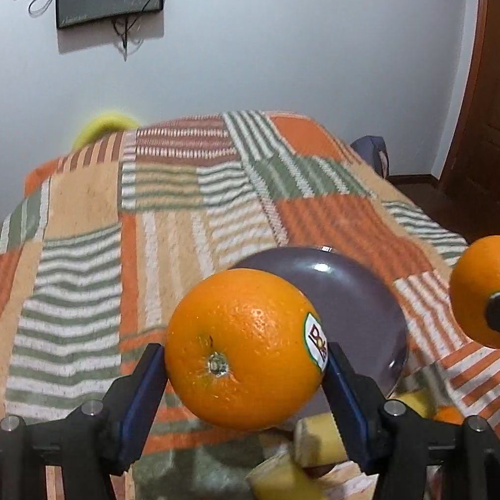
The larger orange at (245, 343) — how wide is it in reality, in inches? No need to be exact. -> 2 inches
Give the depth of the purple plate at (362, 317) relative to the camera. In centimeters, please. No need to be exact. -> 28 centimeters
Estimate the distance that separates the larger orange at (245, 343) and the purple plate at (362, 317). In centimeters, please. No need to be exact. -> 23 centimeters
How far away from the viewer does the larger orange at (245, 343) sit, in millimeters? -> 92 millimeters
